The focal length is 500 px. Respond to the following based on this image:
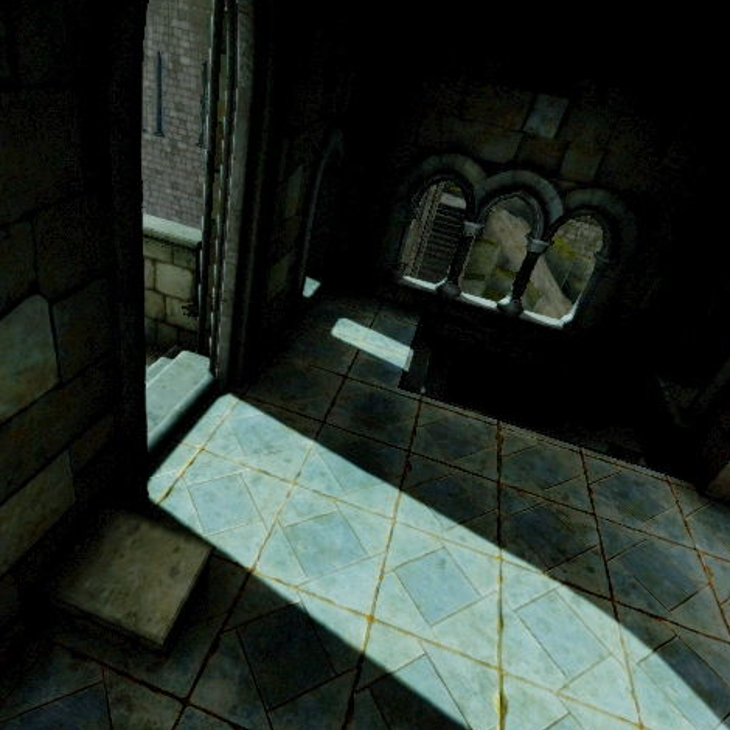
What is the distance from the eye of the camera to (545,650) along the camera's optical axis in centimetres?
382

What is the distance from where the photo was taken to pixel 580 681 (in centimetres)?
370

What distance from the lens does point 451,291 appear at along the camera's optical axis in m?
7.79

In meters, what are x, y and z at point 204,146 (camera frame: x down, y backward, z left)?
(-10.43, -22.87, 7.72)

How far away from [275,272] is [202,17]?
21005 mm

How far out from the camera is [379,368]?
6421 millimetres

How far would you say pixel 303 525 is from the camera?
13.7 ft

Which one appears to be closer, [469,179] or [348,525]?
[348,525]

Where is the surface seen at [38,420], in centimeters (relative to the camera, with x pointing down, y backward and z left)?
(28, -238, 165)

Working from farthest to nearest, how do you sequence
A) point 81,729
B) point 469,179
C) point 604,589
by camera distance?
point 469,179
point 604,589
point 81,729

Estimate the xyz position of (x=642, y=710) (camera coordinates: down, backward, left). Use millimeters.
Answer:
(2358, -3642, -1874)

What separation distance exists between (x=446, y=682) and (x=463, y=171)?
19.6 feet

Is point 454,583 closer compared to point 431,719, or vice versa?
point 431,719

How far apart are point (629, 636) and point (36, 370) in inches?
179

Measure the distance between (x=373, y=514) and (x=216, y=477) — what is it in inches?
56.4

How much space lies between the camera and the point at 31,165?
6.14 ft

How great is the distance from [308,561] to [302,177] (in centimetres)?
386

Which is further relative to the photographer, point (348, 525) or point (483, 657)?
point (348, 525)

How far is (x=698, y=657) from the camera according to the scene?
4.10m

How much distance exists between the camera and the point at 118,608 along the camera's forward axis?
2900 millimetres

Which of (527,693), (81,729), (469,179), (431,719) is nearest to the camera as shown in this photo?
(81,729)

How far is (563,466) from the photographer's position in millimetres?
5637

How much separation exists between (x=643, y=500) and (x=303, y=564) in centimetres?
372
